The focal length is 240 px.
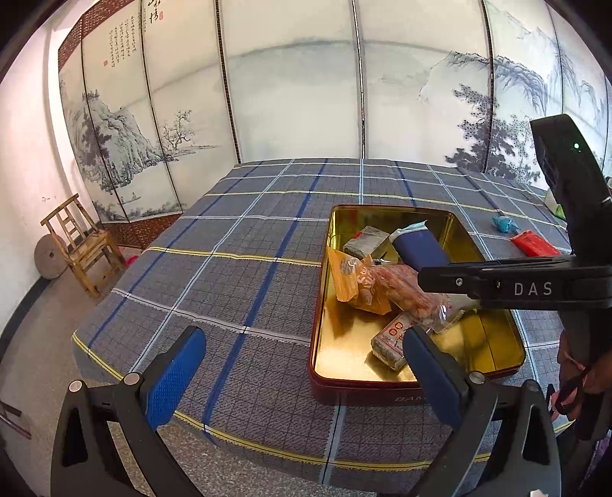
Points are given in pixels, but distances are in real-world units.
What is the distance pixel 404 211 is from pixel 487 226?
20.4 centimetres

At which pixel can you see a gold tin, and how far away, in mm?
(494, 344), 164 mm

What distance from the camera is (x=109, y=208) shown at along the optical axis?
1252 millimetres

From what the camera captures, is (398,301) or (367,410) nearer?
(367,410)

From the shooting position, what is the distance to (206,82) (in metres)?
0.688

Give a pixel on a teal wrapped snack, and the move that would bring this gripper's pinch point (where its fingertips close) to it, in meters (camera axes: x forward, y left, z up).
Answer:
(504, 223), offset (0.174, -0.360, 0.100)

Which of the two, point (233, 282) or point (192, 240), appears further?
point (192, 240)

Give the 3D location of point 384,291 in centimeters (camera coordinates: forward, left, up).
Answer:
(21.0, -7.5, -2.9)

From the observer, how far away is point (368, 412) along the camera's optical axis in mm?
152

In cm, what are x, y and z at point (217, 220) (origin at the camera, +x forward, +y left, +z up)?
(41.8, 16.5, 7.6)

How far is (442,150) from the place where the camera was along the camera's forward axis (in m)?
0.688

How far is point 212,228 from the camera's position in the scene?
39.7 centimetres

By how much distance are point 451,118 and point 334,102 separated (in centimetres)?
42.7

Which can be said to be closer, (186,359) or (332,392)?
(186,359)

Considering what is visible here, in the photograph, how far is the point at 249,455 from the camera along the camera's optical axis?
0.131 m

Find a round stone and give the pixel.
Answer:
(48,257)

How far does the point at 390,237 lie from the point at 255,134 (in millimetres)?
777

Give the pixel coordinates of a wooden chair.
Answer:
(78, 244)

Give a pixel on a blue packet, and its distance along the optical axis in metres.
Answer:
[418,250], 0.237 metres

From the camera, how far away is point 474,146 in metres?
0.632

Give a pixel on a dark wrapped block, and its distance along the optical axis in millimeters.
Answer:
[363,241], 277 millimeters

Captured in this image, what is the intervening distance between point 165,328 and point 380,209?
30.9cm

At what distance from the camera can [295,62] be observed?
0.601 m
